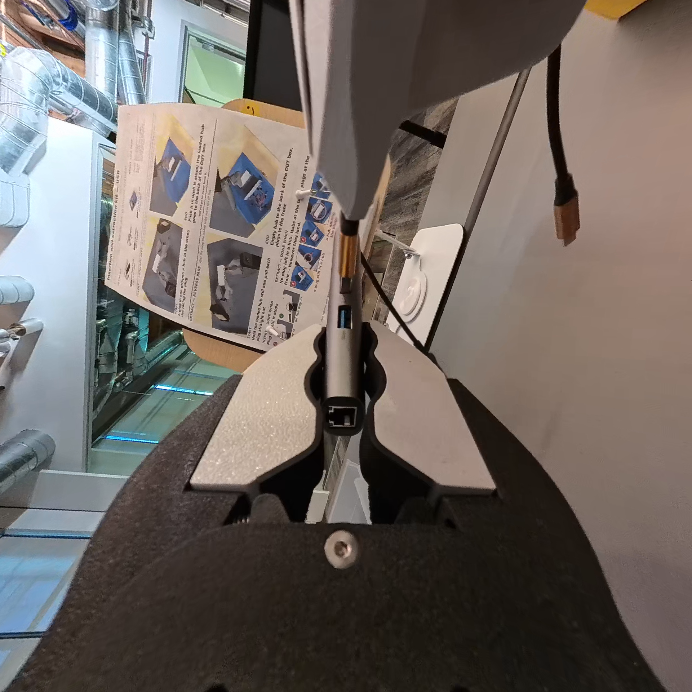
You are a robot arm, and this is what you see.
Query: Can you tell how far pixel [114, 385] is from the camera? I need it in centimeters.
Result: 360.4 cm
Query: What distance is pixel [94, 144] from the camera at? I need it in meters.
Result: 2.086 m
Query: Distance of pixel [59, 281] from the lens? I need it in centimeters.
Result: 227.5 cm
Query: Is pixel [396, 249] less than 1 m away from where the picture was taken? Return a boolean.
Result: False
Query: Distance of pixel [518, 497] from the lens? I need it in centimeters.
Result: 6.1 cm
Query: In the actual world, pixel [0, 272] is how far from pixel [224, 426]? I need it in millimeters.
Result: 3374 mm
